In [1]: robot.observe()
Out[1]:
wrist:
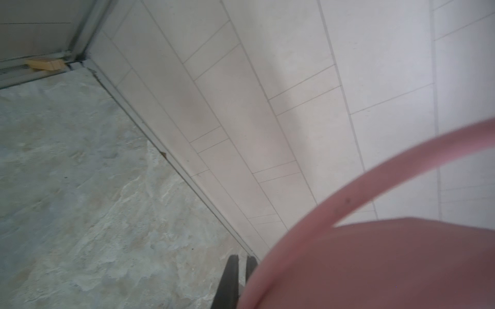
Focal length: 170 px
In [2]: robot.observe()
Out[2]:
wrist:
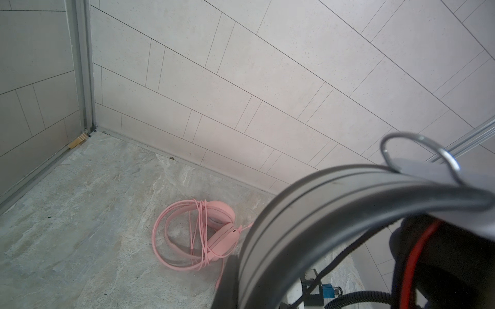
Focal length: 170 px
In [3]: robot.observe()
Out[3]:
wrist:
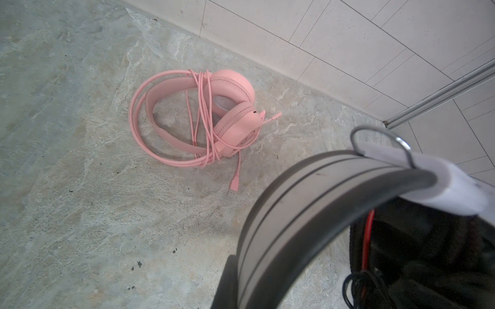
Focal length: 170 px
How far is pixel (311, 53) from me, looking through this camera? About 51 centimeters.
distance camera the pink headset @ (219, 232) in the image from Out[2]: About 45 centimeters.
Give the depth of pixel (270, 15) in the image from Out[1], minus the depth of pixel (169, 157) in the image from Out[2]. -38 centimeters.
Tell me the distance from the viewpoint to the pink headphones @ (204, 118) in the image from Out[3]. About 28 centimeters.
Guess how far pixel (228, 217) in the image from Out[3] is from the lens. About 31 centimeters.
